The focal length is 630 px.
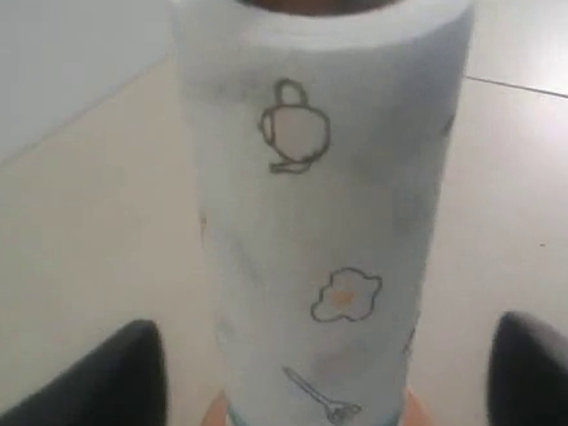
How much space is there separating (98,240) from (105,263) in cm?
2.8

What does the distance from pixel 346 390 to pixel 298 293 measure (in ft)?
0.175

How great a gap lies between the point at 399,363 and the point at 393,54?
0.418ft

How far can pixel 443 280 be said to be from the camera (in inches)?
17.00

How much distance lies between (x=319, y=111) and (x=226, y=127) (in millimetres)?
26

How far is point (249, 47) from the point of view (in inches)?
5.60

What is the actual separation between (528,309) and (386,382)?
213 mm

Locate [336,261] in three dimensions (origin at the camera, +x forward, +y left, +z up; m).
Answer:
(0.178, -0.015, -0.014)

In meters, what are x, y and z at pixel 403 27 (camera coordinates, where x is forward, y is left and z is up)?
(0.143, -0.027, 0.042)

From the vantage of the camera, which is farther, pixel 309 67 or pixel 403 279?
pixel 403 279

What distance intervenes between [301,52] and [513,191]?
400 millimetres

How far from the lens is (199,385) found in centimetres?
38.6

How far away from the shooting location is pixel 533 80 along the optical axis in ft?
2.053

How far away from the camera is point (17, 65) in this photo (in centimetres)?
56.4

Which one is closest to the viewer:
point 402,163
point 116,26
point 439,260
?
point 402,163

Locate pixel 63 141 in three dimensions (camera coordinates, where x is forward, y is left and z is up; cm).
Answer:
(61.1, 20.4, 6.6)

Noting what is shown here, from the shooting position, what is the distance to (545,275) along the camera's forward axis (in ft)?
1.395

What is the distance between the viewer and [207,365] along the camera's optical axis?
39.6 centimetres

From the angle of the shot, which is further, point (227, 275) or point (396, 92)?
point (227, 275)

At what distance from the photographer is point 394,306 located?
0.660 feet

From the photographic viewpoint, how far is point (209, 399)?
378 millimetres

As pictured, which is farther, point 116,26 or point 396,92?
point 116,26

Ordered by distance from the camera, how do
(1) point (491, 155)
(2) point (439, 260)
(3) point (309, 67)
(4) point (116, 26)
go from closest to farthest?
(3) point (309, 67) → (2) point (439, 260) → (1) point (491, 155) → (4) point (116, 26)
